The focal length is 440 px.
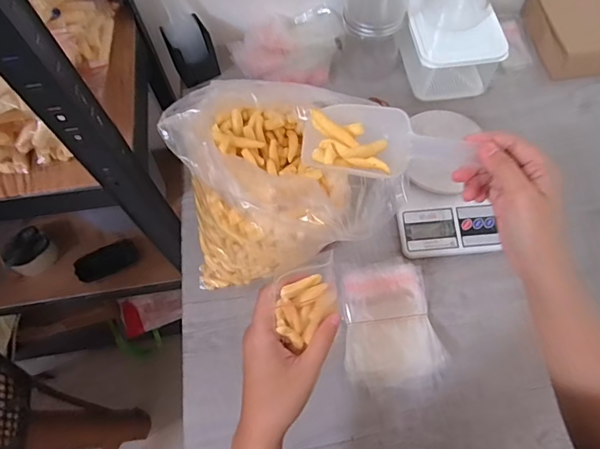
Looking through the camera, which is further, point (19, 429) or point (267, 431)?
point (19, 429)

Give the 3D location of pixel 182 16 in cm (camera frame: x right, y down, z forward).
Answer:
(-17.6, -31.4, 67.7)

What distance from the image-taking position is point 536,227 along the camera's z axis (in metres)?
0.29

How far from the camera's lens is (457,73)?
0.70m

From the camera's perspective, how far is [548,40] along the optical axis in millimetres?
683

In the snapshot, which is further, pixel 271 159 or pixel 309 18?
pixel 309 18

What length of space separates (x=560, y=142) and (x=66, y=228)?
0.91 meters

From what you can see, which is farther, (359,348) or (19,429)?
(19,429)

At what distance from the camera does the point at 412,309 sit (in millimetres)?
536

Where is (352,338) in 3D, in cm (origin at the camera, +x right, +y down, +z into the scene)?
(6.4, 13.6, 52.0)

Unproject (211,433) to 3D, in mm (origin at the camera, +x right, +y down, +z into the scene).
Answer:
(-100, 238, 506)

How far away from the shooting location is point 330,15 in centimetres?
70.9

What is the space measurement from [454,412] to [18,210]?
94.3 centimetres

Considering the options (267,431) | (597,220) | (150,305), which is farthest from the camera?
(150,305)

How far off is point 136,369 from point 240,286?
85.9cm

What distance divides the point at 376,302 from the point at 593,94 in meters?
0.49

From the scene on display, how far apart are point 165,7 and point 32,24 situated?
33.6cm

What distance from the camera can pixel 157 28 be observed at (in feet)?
2.26

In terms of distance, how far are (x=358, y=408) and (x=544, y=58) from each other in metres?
0.62

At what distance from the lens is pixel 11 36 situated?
34.1 cm

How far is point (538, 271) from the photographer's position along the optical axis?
300mm

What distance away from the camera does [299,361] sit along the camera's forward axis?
0.35 m

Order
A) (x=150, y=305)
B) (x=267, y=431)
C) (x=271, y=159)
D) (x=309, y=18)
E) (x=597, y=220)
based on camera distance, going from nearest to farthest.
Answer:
1. (x=267, y=431)
2. (x=271, y=159)
3. (x=597, y=220)
4. (x=309, y=18)
5. (x=150, y=305)
